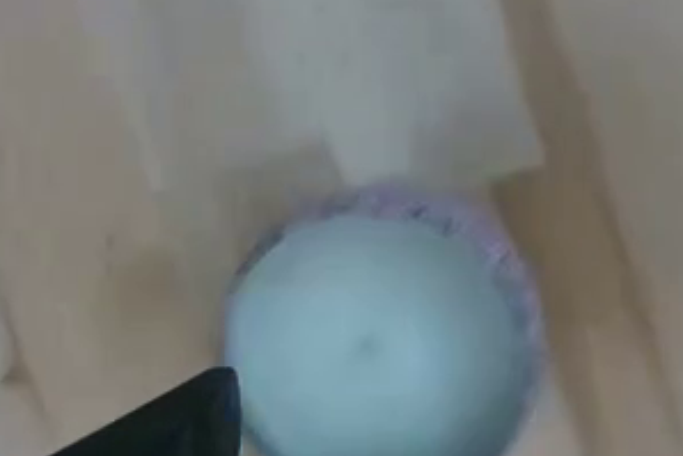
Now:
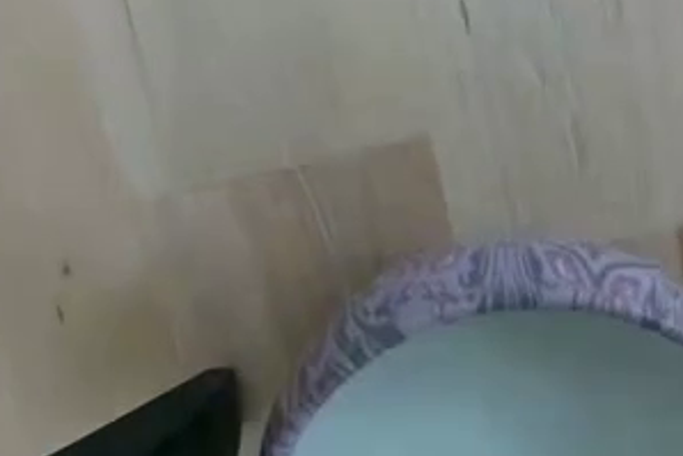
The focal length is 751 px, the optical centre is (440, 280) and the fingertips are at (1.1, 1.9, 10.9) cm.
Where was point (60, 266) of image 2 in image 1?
[106, 240]
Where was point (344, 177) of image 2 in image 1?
[277, 167]
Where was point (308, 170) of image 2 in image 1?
[254, 165]
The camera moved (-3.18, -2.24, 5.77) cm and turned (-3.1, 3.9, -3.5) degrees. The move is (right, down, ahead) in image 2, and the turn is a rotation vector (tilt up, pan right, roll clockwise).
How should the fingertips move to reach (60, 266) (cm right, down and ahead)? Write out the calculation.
Same point in image 1: (106, 240)
Lens distortion: small
Corrected for the turn = (106, 240) rotated by (3.1, -3.9, 3.5) degrees = (45, 174)
Parallax in y = 174 − 266 = -92 px
Pixels from centre = 174 − 280 = -106 px
Depth = (focal length × move down − pixels from centre × move ahead) / parallax = (751 × (-2.24) − (-106) × 5.77) / (-92) = (-1682.24 − (-611.62)) / (-92) = -1070.62 / (-92) = 11.6 cm
Right of the camera = (x − centre x) × depth / focal length = (60 − 440) × 11.6 / 751 = -5.9 cm
Down from the camera = (y − centre y) × depth / focal length = (266 − 280) × 11.6 / 751 = -0.2 cm
Offset = (right, down, depth) − fingertips = (-5.9, -0.2, 11.6) − (1.1, 1.9, 10.9) = (-7.0, -2.1, 0.7) cm
Between the fingers? no
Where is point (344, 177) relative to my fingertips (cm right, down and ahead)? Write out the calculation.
Same point in image 1: (277, 167)
Lens distortion: small
Corrected for the turn = (277, 167) rotated by (3.1, -3.9, 3.5) degrees = (229, 111)
Parallax in x = 229 − 344 = -115 px
Pixels from centre = 229 − 440 = -211 px
Depth = (focal length × move right − pixels from centre × move ahead) / parallax = (751 × (-3.18) − (-211) × 5.77) / (-115) = (-2388.18 − (-1217.47)) / (-115) = -1170.71 / (-115) = 10.2 cm
Right of the camera = (x − centre x) × depth / focal length = (344 − 440) × 10.2 / 751 = -1.3 cm
Down from the camera = (y − centre y) × depth / focal length = (177 − 280) × 10.2 / 751 = -1.4 cm
Offset = (right, down, depth) − fingertips = (-1.3, -1.4, 10.2) − (1.1, 1.9, 10.9) = (-2.4, -3.3, -0.7) cm
Between the fingers? no
